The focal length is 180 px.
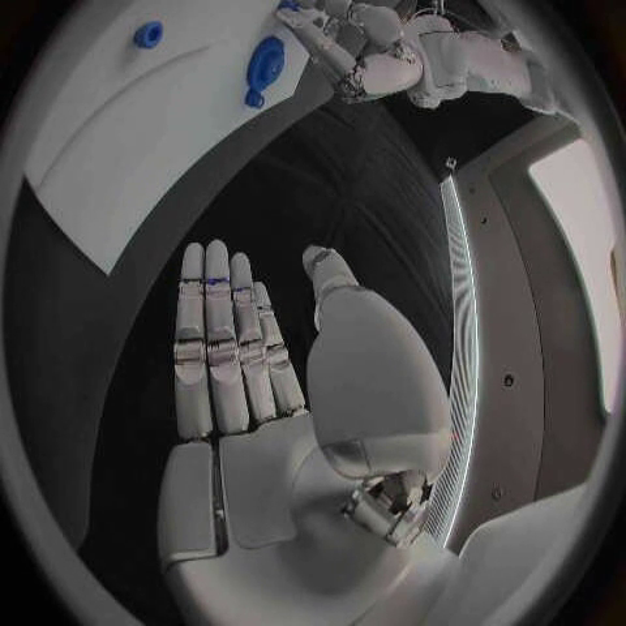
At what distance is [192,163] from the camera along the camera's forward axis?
0.491ft

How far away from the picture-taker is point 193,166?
0.153m

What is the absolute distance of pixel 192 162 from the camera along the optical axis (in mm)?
148
